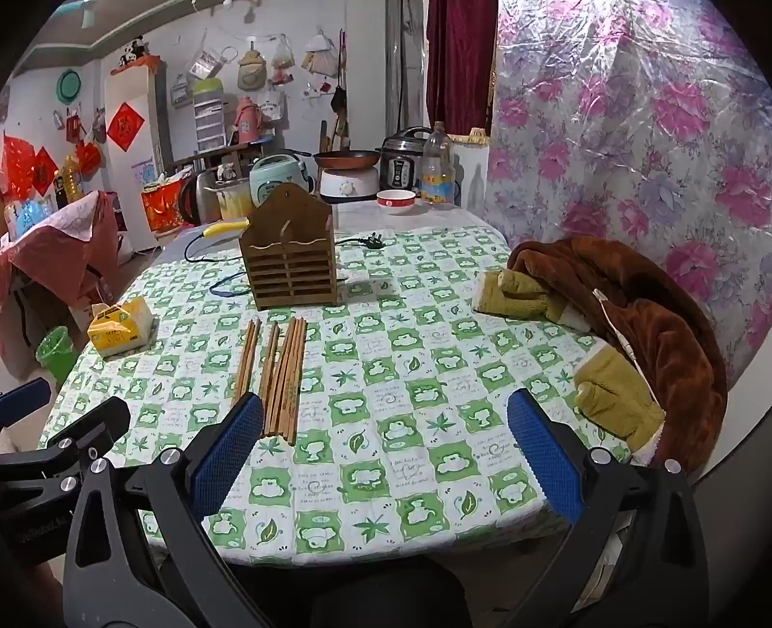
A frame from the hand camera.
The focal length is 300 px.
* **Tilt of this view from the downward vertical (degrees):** 53
